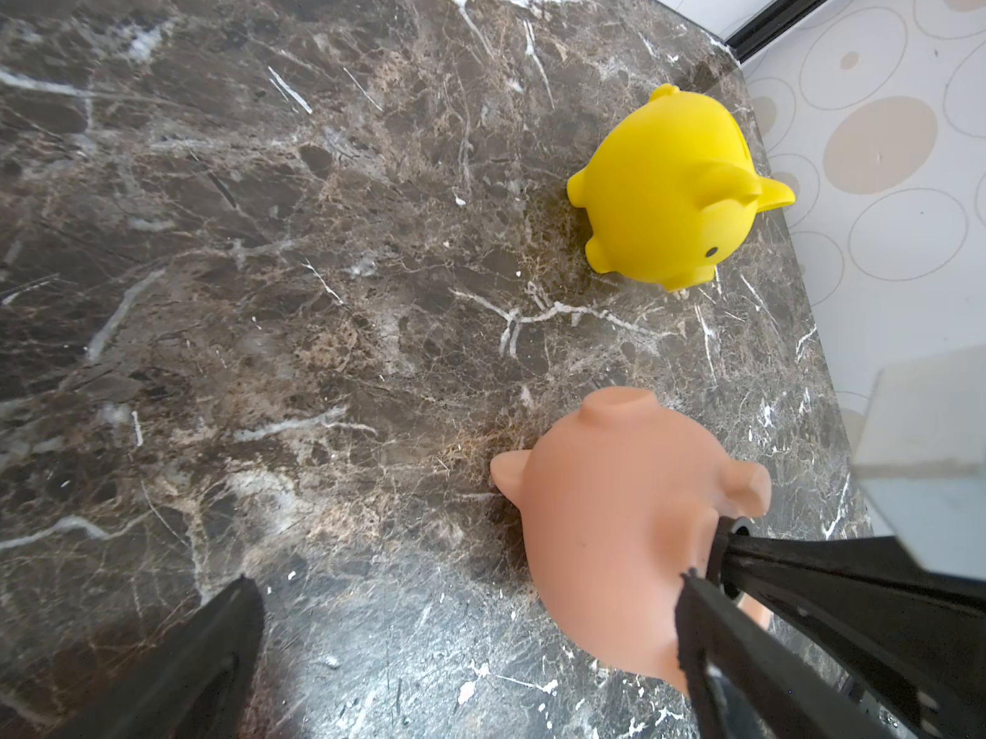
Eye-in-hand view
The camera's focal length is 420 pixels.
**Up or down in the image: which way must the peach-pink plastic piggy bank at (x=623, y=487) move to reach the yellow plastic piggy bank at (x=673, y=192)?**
up

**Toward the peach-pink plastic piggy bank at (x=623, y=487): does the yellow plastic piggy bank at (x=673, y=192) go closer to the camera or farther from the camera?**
closer

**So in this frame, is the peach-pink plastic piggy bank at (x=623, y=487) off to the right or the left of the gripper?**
right

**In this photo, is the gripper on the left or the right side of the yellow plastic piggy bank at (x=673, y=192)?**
left

